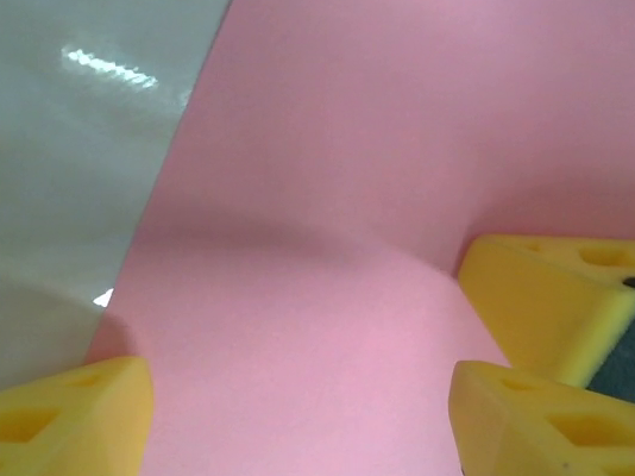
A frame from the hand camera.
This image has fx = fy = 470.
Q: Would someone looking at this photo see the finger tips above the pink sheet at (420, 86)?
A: no
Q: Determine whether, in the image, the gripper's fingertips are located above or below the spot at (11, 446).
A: above
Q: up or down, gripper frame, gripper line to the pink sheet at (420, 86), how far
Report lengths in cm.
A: 5.1 cm up
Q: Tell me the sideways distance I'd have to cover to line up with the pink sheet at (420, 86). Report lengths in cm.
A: 2.6 cm to the right
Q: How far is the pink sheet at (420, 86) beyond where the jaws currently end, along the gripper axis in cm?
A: 3.6 cm
